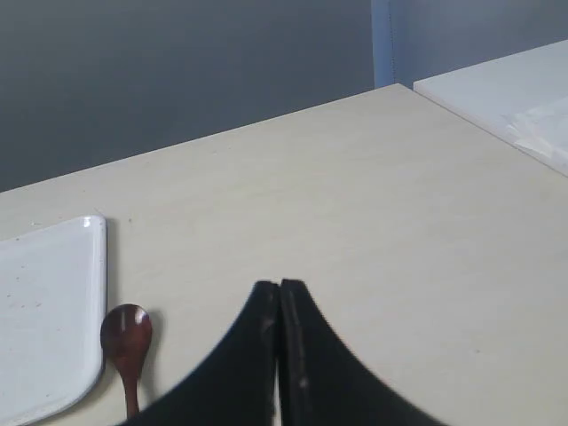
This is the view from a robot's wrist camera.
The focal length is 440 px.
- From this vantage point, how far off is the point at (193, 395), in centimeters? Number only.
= 6.6
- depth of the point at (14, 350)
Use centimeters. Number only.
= 37.4
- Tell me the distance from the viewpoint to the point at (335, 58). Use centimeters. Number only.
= 91.9
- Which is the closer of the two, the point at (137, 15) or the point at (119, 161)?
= point at (119, 161)
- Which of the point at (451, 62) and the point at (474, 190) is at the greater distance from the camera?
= point at (451, 62)
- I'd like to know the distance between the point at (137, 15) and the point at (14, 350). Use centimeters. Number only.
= 59.3
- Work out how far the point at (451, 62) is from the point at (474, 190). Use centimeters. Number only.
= 60.9
